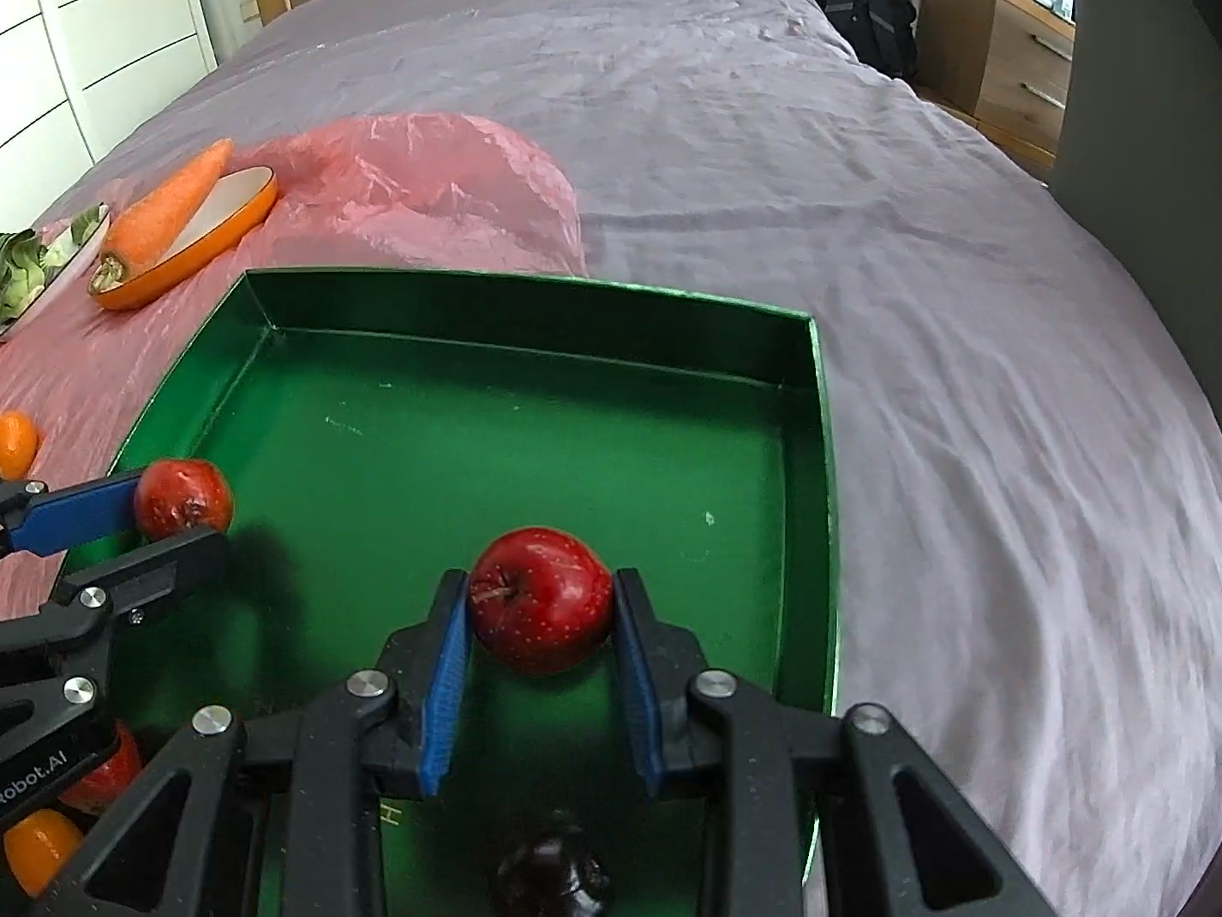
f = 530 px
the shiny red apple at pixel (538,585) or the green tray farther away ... the green tray
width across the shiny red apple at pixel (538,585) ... 0.030 metres
